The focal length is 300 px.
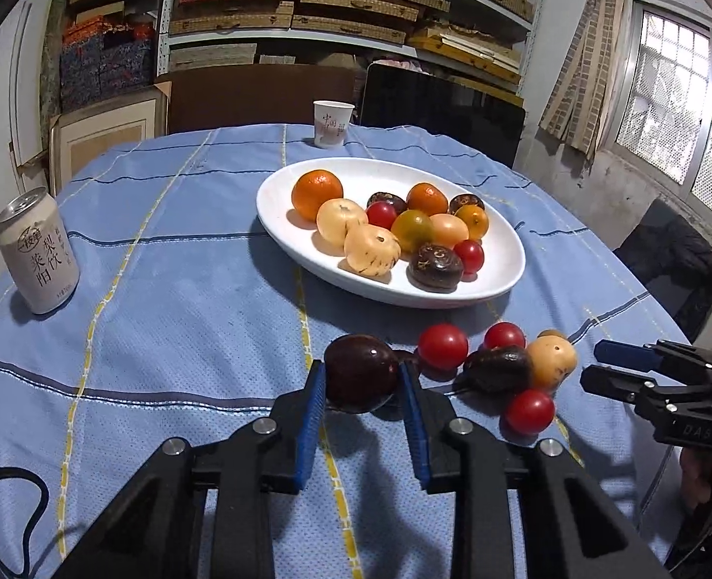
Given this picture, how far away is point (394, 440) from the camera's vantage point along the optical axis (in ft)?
0.47

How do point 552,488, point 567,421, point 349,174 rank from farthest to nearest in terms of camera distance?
point 349,174
point 567,421
point 552,488

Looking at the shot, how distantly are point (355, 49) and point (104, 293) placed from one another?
58.63 inches

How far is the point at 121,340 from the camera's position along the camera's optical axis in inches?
6.02

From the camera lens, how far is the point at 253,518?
0.04 m

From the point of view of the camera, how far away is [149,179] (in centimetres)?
33.0

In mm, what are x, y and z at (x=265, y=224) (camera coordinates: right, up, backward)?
(-65, 47, -207)

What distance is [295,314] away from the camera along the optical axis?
0.20 metres

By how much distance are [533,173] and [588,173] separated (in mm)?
394

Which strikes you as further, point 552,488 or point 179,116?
point 179,116

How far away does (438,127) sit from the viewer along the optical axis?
4.285 feet

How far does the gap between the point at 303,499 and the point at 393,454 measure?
0.169 feet

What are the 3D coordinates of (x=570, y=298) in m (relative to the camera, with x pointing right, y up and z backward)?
(0.233, -0.009, -0.268)

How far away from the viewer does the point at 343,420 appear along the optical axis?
148mm

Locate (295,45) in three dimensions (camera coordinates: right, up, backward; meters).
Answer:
(-0.280, 1.107, -1.017)

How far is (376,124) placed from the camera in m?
1.23

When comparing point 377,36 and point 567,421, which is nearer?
point 567,421

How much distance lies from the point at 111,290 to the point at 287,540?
214 millimetres

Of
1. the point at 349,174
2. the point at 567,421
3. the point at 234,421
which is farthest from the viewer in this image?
the point at 349,174

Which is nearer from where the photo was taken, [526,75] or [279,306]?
[279,306]

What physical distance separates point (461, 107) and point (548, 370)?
1.53 metres

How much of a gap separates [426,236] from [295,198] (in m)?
0.12

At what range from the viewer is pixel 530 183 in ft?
1.73
